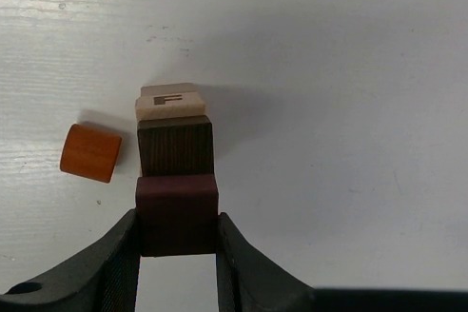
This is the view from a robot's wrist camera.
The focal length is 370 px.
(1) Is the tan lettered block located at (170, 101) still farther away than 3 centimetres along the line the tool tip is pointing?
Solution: Yep
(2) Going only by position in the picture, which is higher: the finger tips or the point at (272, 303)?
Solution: The finger tips
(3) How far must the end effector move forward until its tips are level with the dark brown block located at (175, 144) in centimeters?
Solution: 2.1 centimetres
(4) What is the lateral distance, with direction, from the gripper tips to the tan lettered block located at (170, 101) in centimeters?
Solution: Left by 0.5 centimetres
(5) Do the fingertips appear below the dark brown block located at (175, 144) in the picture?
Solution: Yep
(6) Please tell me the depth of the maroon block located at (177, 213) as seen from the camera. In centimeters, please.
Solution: 13.5 centimetres
